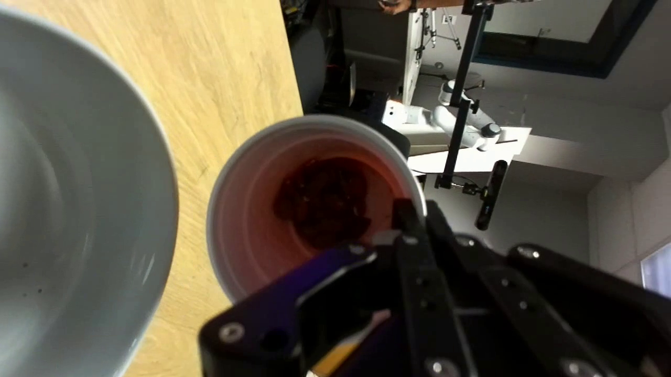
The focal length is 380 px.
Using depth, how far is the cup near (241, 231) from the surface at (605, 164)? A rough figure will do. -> 457 cm
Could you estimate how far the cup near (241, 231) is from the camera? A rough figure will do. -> 19 cm
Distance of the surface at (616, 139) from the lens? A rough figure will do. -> 369 cm
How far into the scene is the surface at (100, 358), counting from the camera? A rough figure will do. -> 19 cm
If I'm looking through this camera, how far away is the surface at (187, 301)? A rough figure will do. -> 34 cm
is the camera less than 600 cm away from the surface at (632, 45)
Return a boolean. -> true
